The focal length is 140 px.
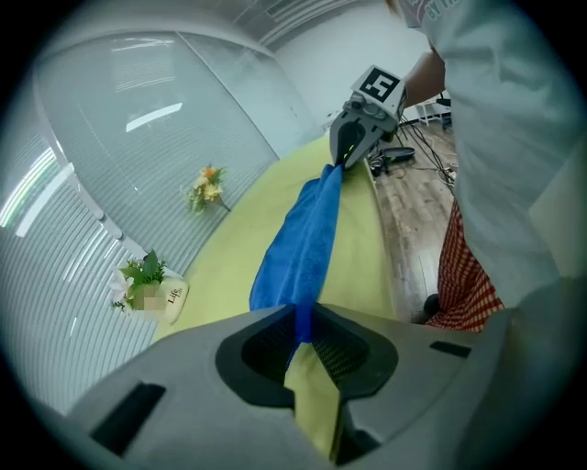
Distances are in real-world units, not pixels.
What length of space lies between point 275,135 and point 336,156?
117.9cm

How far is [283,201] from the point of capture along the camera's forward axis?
342mm

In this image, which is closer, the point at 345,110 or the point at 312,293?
the point at 312,293

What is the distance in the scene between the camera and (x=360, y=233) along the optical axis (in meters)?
0.159

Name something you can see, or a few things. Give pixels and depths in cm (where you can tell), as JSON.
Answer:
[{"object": "small potted plant", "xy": [148, 285]}, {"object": "towel", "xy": [298, 247], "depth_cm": 15.9}, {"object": "flower sprig", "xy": [210, 188], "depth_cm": 51.1}]

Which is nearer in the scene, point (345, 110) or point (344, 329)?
point (344, 329)

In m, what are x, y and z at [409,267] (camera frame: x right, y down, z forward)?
(0.726, 0.215, 0.743)

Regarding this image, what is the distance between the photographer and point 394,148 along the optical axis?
1.470 metres

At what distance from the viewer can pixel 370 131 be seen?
0.200 m

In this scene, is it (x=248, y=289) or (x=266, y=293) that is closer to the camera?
(x=266, y=293)

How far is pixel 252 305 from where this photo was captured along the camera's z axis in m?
0.156

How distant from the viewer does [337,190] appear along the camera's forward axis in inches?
7.89

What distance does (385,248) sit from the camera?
0.134m

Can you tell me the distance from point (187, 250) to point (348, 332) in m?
0.621

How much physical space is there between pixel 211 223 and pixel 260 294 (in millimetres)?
554

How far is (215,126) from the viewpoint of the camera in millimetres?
614

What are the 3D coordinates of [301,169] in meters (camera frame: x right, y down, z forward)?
(0.013, -0.231, 0.462)

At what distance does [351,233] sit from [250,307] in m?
0.157
